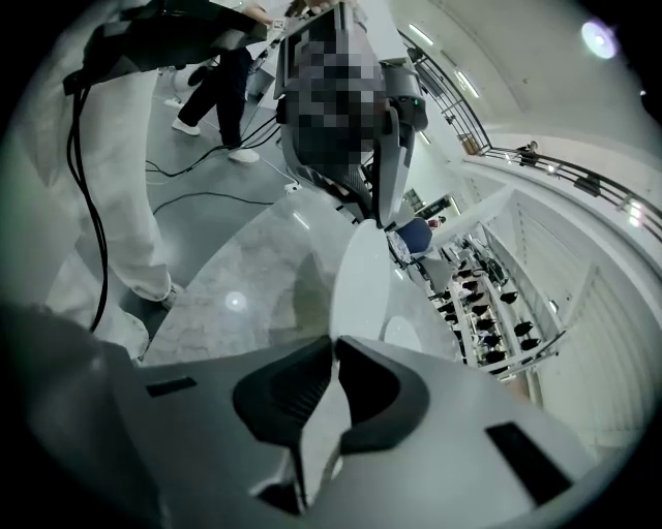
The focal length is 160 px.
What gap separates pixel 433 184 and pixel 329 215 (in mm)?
5818

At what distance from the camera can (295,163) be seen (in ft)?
0.384

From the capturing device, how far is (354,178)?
137mm

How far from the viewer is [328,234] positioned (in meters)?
0.246

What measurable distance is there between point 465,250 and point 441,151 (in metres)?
4.163

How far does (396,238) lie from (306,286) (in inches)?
68.69

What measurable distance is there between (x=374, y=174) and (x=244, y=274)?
15.1cm

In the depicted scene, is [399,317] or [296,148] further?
[399,317]

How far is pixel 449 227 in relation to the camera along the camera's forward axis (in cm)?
210.8

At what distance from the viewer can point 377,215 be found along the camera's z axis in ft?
0.493

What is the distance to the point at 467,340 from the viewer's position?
3.682 ft

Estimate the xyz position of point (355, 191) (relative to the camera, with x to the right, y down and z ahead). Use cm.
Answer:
(1.9, -6.6, 14.2)

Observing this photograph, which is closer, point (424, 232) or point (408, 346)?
point (408, 346)

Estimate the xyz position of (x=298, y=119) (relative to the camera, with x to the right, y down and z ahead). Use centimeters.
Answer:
(-2.9, -10.9, 9.4)

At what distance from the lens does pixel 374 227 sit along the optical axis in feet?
0.516

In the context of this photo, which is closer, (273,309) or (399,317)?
(273,309)

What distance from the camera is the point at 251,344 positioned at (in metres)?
0.106

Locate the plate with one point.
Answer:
[362, 278]
